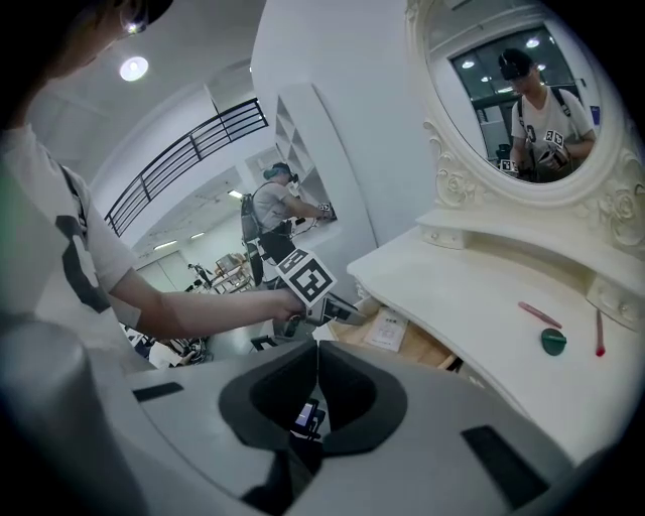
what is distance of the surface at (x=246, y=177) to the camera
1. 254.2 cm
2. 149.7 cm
1
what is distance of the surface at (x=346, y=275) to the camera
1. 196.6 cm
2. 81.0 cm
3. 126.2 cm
3
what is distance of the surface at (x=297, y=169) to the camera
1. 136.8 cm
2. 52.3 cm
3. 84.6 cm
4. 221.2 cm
1
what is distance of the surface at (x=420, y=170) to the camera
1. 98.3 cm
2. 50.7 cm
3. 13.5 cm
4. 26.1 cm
2
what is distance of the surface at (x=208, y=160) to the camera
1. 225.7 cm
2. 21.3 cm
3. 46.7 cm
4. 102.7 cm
1
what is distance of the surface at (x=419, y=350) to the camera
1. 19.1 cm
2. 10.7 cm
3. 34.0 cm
3
